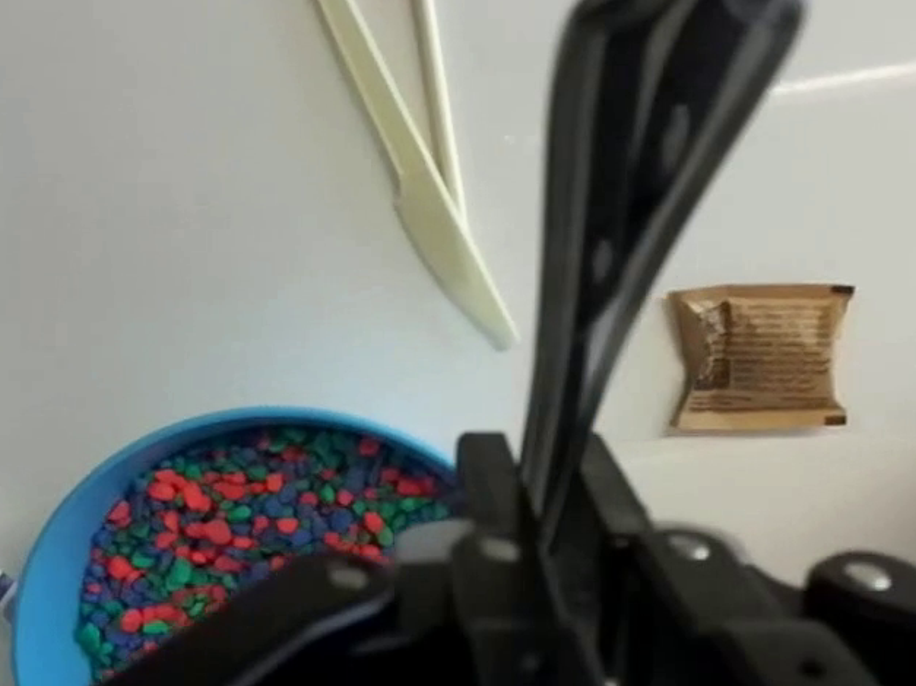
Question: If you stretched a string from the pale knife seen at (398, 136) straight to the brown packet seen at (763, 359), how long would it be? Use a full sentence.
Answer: Measured point to point, the pale knife seen at (398, 136) and the brown packet seen at (763, 359) are 142 millimetres apart.

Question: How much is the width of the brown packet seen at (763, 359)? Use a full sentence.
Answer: The real width of the brown packet seen at (763, 359) is roughly 48 millimetres.

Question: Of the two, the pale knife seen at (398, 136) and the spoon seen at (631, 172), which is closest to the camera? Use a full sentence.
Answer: Of the pale knife seen at (398, 136) and the spoon seen at (631, 172), nearest the camera position is the spoon.

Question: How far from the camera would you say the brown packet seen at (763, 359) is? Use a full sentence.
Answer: Relative to the camera, the brown packet seen at (763, 359) sits at a depth of 356 millimetres.

